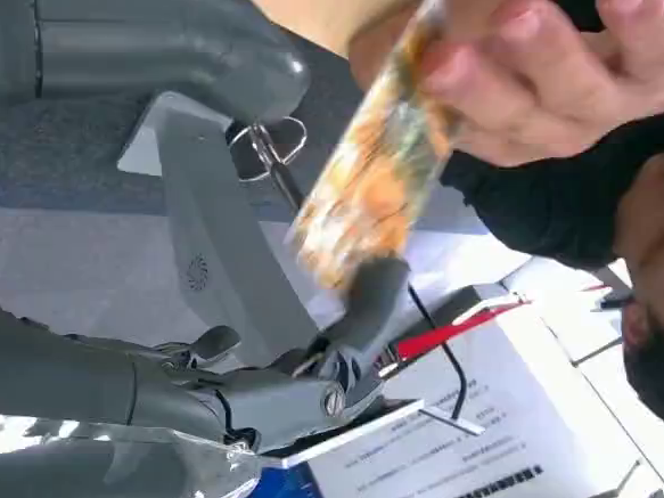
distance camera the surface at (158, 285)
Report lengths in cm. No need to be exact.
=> About 228cm
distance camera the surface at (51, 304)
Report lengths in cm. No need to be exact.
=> About 197cm
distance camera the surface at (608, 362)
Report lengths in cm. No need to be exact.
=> About 511cm
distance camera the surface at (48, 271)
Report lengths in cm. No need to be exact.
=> About 178cm
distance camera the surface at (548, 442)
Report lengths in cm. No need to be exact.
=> About 478cm
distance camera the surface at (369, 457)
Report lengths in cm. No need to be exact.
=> About 560cm
